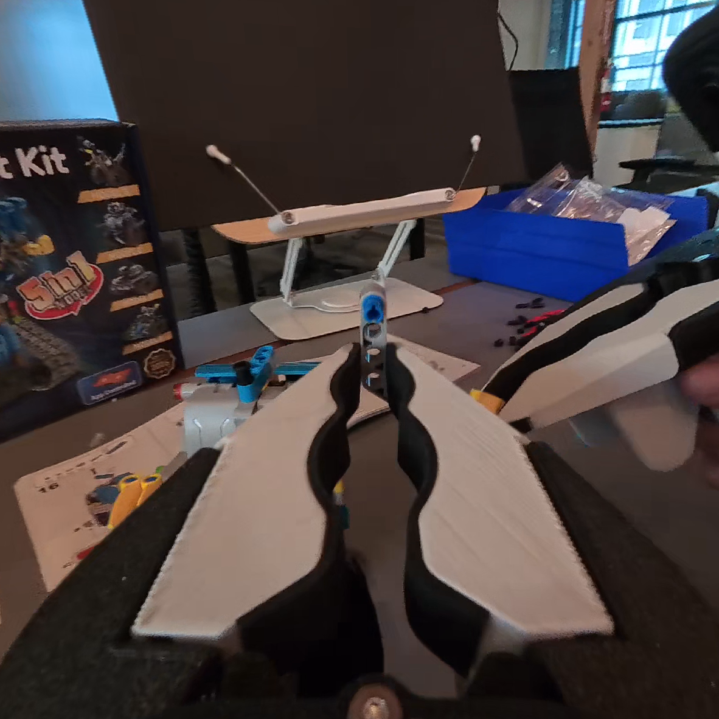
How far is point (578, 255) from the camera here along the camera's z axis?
57.8 cm

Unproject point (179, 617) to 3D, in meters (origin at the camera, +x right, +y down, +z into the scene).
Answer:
(-0.024, 0.034, 0.064)

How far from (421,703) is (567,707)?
16 millimetres

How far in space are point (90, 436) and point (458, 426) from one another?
15.48 inches

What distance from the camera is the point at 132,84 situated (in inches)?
18.12

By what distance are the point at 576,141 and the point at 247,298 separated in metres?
1.45

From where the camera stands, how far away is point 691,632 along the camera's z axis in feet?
0.19

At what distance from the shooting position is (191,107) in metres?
0.48

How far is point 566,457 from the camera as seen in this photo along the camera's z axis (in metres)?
0.33

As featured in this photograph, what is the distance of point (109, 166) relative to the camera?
1.329 feet

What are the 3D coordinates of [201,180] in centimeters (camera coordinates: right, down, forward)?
(-14.4, -16.3, 48.0)

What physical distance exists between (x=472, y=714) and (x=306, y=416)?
0.06m

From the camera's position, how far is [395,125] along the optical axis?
0.55m

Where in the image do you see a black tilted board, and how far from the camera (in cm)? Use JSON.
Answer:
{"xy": [291, 53], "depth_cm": 51.4}

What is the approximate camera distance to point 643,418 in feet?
0.55
